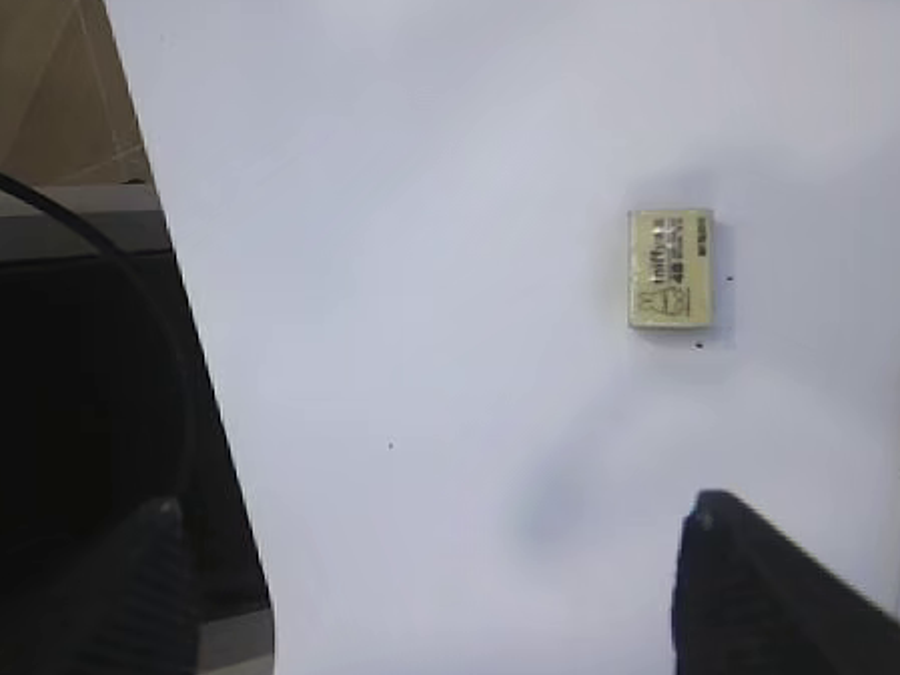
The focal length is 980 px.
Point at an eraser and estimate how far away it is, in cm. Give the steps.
Location: (672, 269)
Edge pixels: (670, 211), (670, 329)
Size in pixels = 329 - 211 = 118 px
Actual size ≈ 3.2 cm
Depth = focal length · actual size / size in pixels = 980 · 3.2 / 118 = 26.6 cm
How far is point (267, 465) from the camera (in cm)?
30.1
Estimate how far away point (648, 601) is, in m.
0.267
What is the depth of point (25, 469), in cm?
50.7
